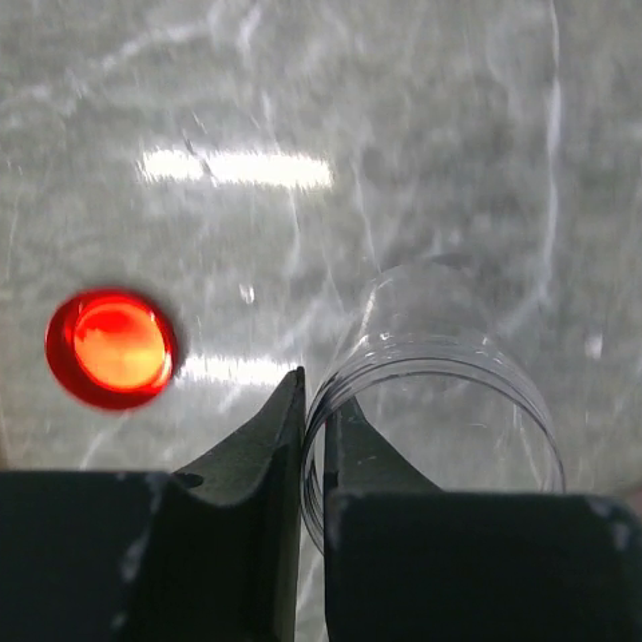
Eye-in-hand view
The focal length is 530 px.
Prompt: How wide is the red lid near (x=110, y=347) from the gripper's point of view? No need to be exact. Don't use digits.
Response: Sixty-five millimetres

Prompt: How far into the scene is the red lid near (x=110, y=347), counting from the camera? No need to be exact. Don't use digits.
Response: Two hundred seventy millimetres

